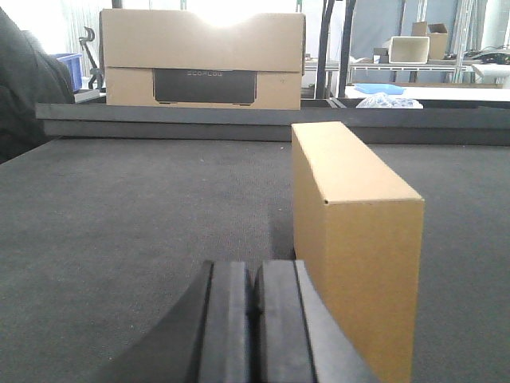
Query: What's the minimum gripper opening that fits around the dark printed panel (cm)?
Result: approx. 7.4cm
Query: Looking at this photo, is the package or the dark printed panel farther from where the picture was taken?
Result: the dark printed panel
Query: Roughly how long would you say the dark printed panel is (cm)?
Result: approx. 24.0cm
